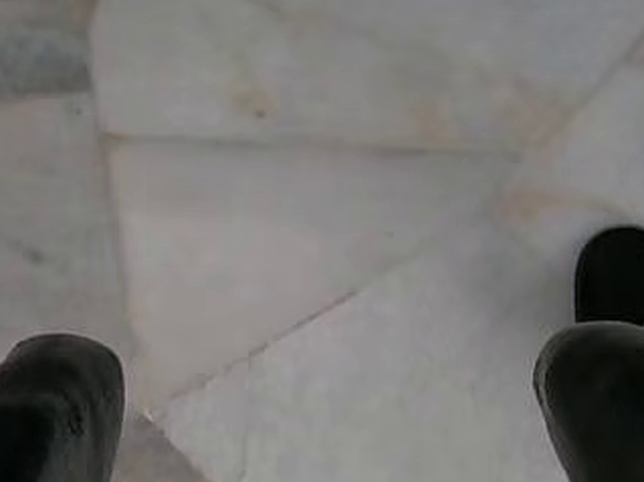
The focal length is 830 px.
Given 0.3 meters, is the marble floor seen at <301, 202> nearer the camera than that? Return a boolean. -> false
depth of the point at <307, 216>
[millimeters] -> 655 millimeters
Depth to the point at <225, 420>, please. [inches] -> 26.3 inches
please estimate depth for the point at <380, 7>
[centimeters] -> 64.5 centimeters
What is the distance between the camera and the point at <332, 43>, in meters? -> 0.652 meters
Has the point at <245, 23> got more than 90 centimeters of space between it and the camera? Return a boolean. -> false
